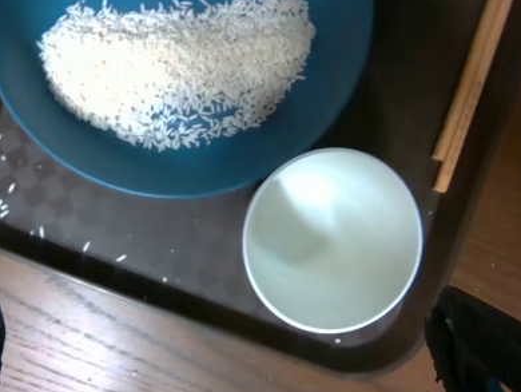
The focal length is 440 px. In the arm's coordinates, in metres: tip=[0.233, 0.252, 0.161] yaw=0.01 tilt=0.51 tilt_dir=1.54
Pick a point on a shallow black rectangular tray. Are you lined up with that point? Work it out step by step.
Shallow black rectangular tray: pixel (175, 234)
Spot straight below the gripper: (204, 249)
Gap right in the image ≈ -0.018 m
Gap up in the image ≈ 0.008 m
Image right, in the arm's axes = (cos(yaw), sin(yaw)) = (cos(0.01), sin(0.01)) = (1.000, 0.010)
Image up, in the arm's axes = (-sin(yaw), cos(yaw)) = (-0.010, 1.000)
Move = gap right * image right + gap up * image up = -0.018 * (1.000, 0.010) + 0.008 * (-0.010, 1.000) = (-0.018, 0.008) m
Target = tip + move = (0.233, 0.252) + (-0.018, 0.008) = (0.215, 0.260) m
Length of the move = sqrt((-0.018)^2 + 0.008^2) = 0.01970 m
Lined up (within 0.02 m)? 0.01970 < 0.02, so yes
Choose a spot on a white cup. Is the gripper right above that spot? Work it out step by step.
White cup: pixel (333, 232)
Spot straight below the gripper: (204, 249)
Gap right in the image ≈ 0.077 m
Gap up in the image ≈ 0.010 m
Image right, in the arm's axes = (cos(yaw), sin(yaw)) = (cos(0.01), sin(0.01)) = (1.000, 0.010)
Image up, in the arm's axes = (-sin(yaw), cos(yaw)) = (-0.010, 1.000)
Move = gap right * image right + gap up * image up = 0.077 * (1.000, 0.010) + 0.010 * (-0.010, 1.000) = (0.077, 0.011) m
Target = tip + move = (0.233, 0.252) + (0.077, 0.011) = (0.310, 0.263) m
Length of the move = sqrt(0.077^2 + 0.011^2) = 0.078 m
Lined up (within 0.02 m)? 0.078 >= 0.02, so no
